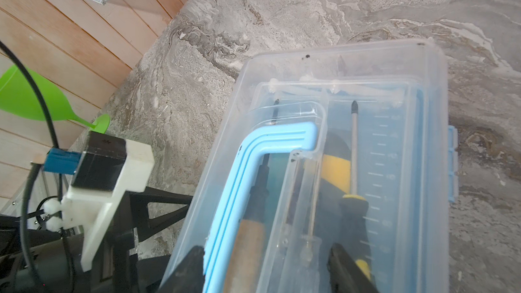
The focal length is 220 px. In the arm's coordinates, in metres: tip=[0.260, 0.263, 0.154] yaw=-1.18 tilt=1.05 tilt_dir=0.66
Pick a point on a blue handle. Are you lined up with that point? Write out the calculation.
Blue handle: pixel (278, 138)
Spot straight below the gripper: (325, 260)
Gap right in the image ≈ -0.001 m
Gap up in the image ≈ 0.071 m
Image right, in the arm's axes = (cos(yaw), sin(yaw)) = (cos(-1.18), sin(-1.18)) = (0.381, -0.925)
Image up, in the arm's axes = (-sin(yaw), cos(yaw)) = (0.925, 0.381)
Move = gap right · image right + gap up · image up = -0.001 · (0.381, -0.925) + 0.071 · (0.925, 0.381) = (0.065, 0.028) m
Target = tip + move = (0.260, 0.263) + (0.065, 0.028) = (0.325, 0.291) m
Length of the move = √(0.065² + 0.028²) = 0.071 m
Lined up (within 0.02 m)? 0.071 ≥ 0.02, so no
